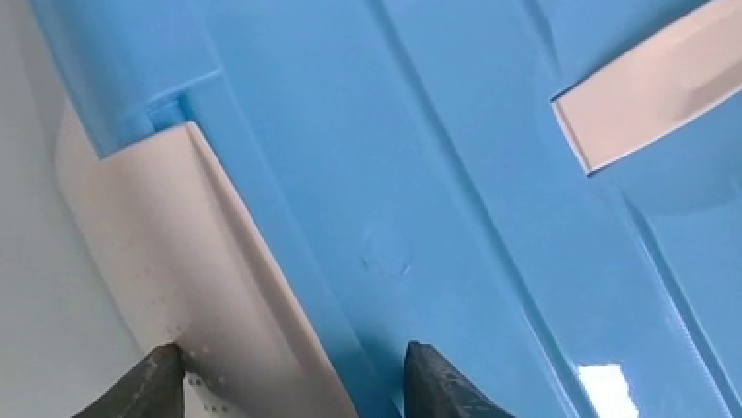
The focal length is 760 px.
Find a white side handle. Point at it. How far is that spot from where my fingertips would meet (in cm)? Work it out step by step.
Where the fingertips would meet: pixel (294, 362), depth ~ 14.9 cm
White side handle: pixel (731, 41), depth ~ 20.5 cm
Forward = object depth - fingertip depth = 20.5 - 14.9 = 5.6 cm
Right of the fingertips ~ 11.9 cm
Down from the fingertips ~ -8.1 cm
Straight-line distance = sqrt(forward**2 + right**2 + down**2) = sqrt(5.6**2 + 11.9**2 + (-8.1)**2) = 15.4 cm
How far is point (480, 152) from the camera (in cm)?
16.7
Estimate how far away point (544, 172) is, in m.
0.174
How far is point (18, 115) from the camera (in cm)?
30.1
